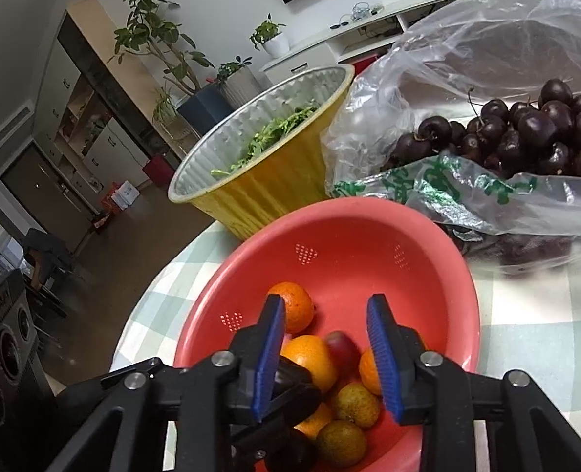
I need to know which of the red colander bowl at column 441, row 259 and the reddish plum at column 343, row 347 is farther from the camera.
The reddish plum sits farther back.

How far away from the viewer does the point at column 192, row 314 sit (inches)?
Estimated at 8.5in.

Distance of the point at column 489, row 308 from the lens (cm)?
Depth: 14.9cm.

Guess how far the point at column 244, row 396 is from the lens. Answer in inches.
Estimated at 2.8in.

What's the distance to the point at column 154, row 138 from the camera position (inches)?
114.5in from the camera.

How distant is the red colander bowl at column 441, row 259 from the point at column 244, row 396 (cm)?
About 10.9cm, straight-line.

